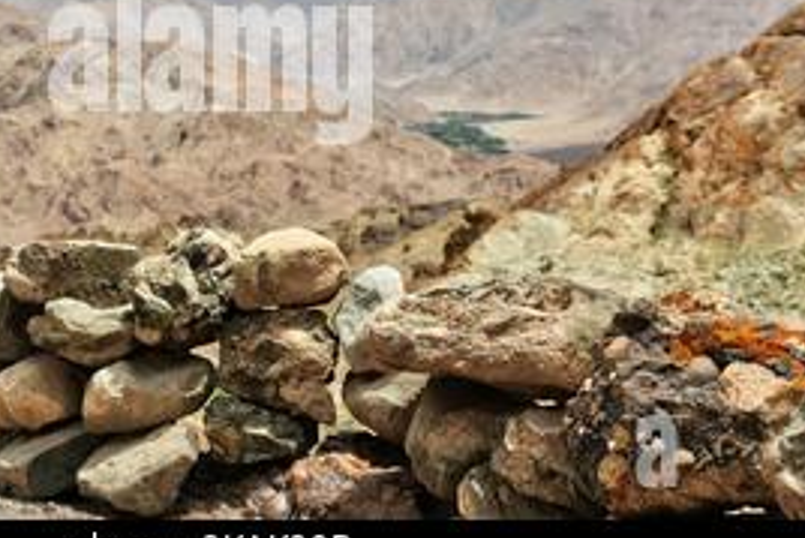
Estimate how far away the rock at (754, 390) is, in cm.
523.4
